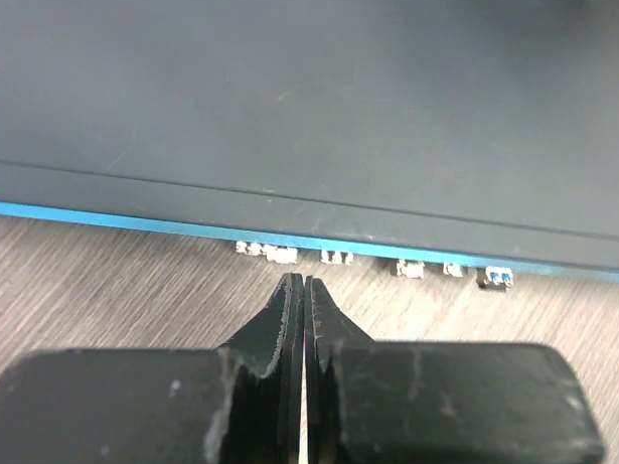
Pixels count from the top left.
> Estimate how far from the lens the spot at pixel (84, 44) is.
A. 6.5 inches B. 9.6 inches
A. 6.5 inches
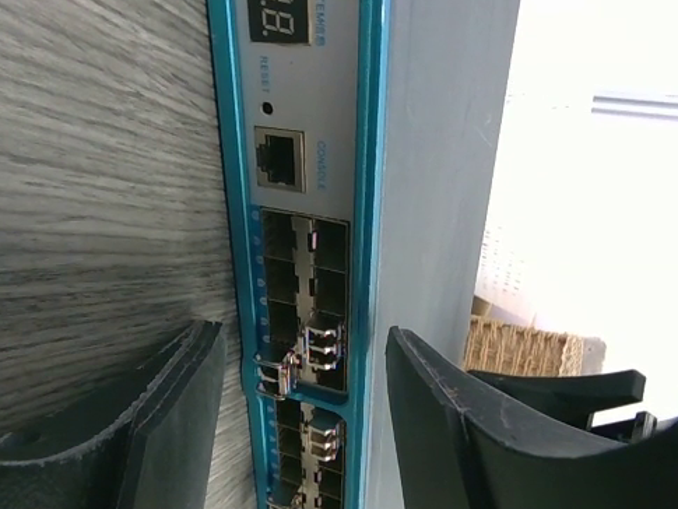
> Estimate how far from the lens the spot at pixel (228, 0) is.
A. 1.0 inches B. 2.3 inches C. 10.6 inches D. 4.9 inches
D. 4.9 inches
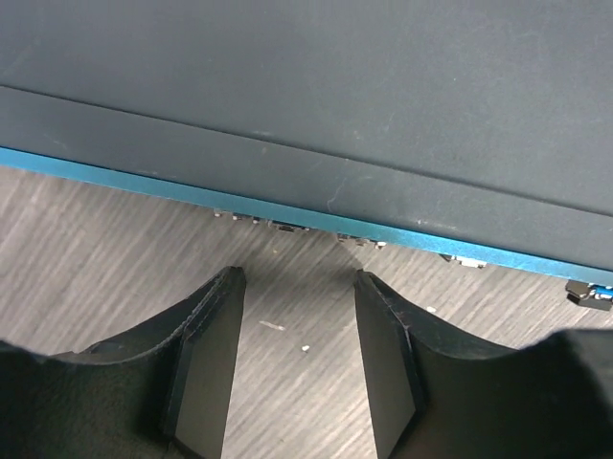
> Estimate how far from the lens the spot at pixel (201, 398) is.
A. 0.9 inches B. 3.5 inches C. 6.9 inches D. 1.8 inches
B. 3.5 inches
